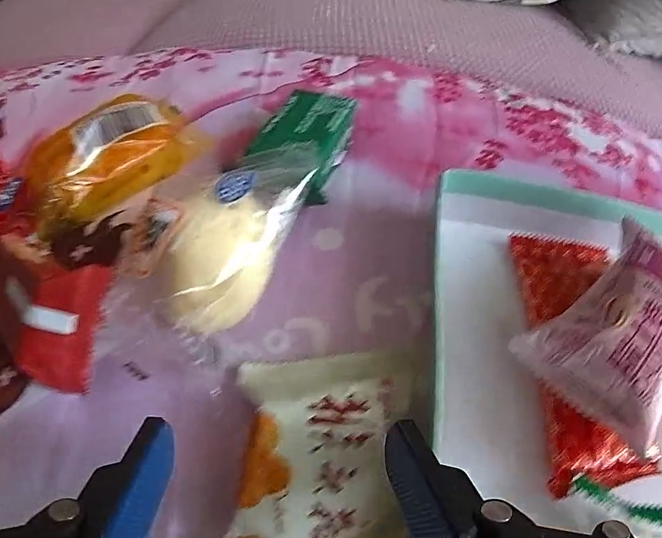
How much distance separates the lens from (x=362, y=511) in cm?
12.0

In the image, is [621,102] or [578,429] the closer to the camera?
[578,429]

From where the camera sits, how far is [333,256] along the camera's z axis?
0.648 ft

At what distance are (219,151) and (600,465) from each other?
0.247 meters

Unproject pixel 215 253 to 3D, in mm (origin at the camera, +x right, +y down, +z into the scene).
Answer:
(-39, -5, 144)

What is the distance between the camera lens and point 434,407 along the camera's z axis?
0.128 m

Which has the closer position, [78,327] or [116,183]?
[78,327]

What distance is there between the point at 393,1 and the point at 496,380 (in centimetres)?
39.7

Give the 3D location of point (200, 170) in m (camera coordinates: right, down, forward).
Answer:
(-0.072, -0.057, 0.233)

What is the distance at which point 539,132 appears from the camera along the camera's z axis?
0.864 feet

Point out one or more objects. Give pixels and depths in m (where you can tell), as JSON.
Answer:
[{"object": "green box", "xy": [303, 138]}, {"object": "pink packet", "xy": [621, 336], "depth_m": 0.122}, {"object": "cream snack packet", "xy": [317, 463], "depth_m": 0.126}, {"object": "orange packet", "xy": [113, 159], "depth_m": 0.200}, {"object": "teal-rimmed tray", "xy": [444, 308]}, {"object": "red packet", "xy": [564, 279], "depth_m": 0.181}]

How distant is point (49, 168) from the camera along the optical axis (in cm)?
18.4

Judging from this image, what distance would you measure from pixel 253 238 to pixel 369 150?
121 mm

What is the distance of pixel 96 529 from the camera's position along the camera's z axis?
0.061m

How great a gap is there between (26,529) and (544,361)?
15.4 centimetres

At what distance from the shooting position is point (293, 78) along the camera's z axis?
29.5 cm

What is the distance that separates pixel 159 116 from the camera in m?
0.211
